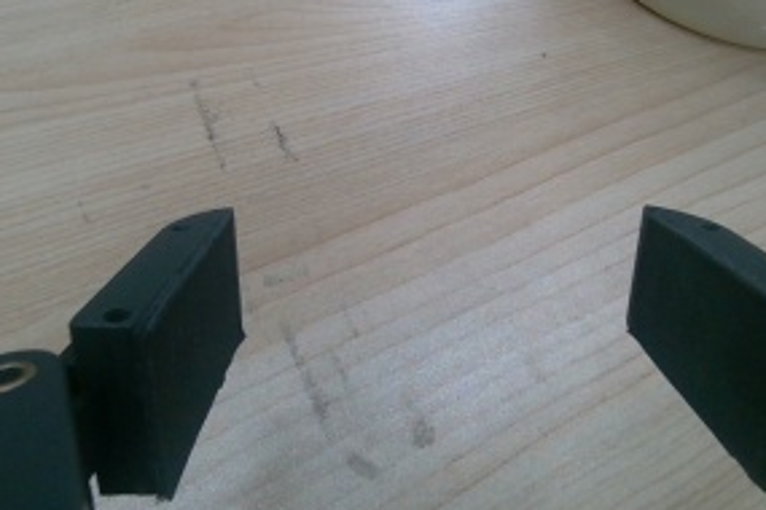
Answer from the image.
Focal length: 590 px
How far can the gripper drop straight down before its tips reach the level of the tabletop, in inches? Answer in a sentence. The drop is 2.0 inches.
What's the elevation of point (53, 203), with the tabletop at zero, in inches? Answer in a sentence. Its height is 0.0 inches.
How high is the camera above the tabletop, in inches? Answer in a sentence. The camera is at 5.8 inches.
